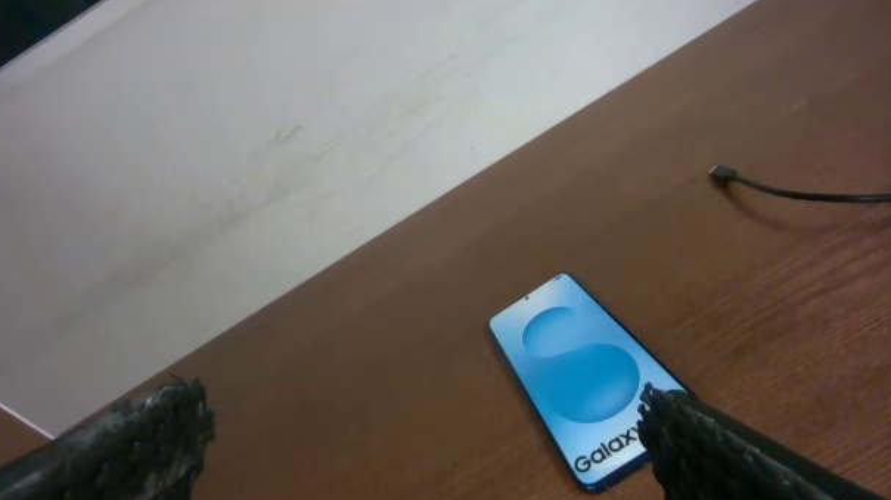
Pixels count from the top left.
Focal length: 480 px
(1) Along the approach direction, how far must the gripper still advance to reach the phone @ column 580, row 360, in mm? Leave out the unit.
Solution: 167
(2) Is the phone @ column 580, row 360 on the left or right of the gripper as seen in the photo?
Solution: right
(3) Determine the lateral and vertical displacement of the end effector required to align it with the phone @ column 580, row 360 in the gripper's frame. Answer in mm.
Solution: 91 right and 127 down
